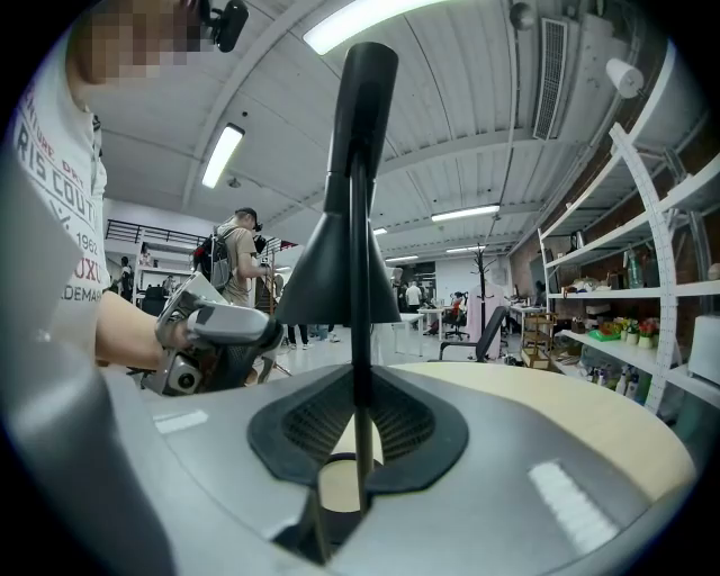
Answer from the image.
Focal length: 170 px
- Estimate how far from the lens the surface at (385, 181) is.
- The depth is 251.5 cm.
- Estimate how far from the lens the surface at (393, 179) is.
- The depth is 244.7 cm.
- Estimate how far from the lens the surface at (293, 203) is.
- The depth is 289.3 cm.
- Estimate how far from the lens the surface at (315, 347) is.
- The depth is 343.1 cm.
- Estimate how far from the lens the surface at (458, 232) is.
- The depth is 420.1 cm.
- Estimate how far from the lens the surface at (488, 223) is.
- The depth is 357.9 cm.
